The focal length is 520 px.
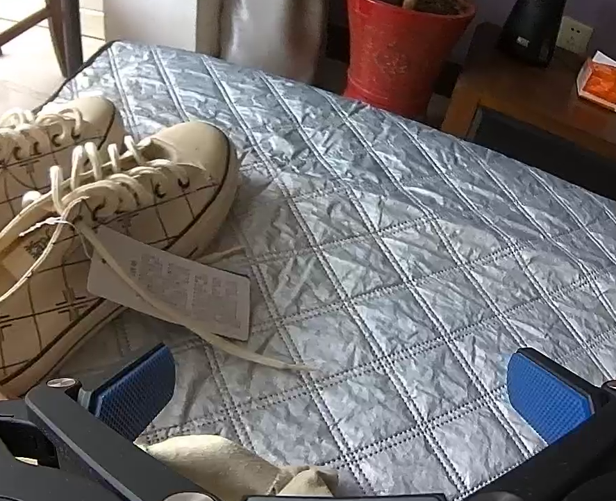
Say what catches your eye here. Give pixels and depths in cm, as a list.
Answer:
- paper tag (172, 285): 30.8 cm
- red plant pot (402, 38): 86.2 cm
- silver quilted bed (485, 253): 40.0 cm

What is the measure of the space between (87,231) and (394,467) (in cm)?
21.7

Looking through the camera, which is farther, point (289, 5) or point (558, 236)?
point (289, 5)

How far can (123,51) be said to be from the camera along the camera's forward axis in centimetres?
55.6

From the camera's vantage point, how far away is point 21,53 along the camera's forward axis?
47.67 inches

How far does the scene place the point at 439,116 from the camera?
1001 mm

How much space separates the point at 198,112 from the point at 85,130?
0.440ft

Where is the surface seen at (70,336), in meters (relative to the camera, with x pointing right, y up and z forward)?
(-0.140, -0.051, 0.280)

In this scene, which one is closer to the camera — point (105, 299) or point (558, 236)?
point (105, 299)

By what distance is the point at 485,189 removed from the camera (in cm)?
45.6

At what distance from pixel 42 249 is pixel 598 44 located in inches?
51.27

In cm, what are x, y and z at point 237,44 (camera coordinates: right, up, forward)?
(-15.6, 43.6, 104.0)

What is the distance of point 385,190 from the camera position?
43.2 centimetres

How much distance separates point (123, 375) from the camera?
10.9cm

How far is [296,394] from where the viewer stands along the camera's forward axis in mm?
305

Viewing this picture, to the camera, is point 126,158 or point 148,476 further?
point 126,158

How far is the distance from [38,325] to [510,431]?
29.2 cm

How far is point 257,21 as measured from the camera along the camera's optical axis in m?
0.99
